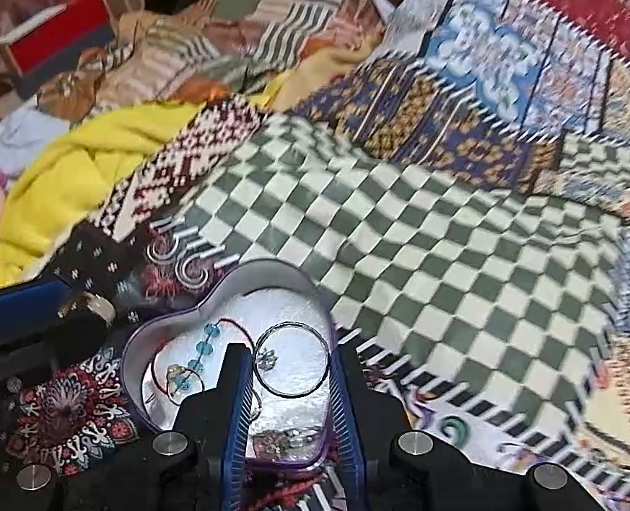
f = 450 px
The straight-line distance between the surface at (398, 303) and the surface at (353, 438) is 13.5 centimetres.
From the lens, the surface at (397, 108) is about 39.8 centimetres away.
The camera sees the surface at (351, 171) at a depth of 26.2 centimetres.
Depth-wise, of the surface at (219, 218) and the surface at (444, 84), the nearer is the surface at (219, 218).
